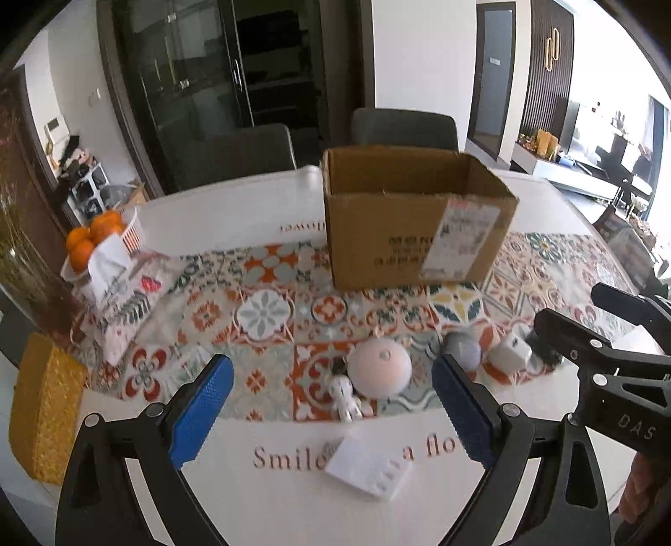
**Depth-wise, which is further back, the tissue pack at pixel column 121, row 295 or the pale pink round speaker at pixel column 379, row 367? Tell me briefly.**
That would be the tissue pack.

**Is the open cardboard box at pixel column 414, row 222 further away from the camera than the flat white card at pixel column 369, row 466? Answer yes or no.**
yes

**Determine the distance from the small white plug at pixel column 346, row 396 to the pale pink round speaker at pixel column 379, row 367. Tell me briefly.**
4.6 centimetres

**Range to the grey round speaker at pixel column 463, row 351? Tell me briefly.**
The camera is 26.3 centimetres from the grey round speaker at pixel column 463, row 351.

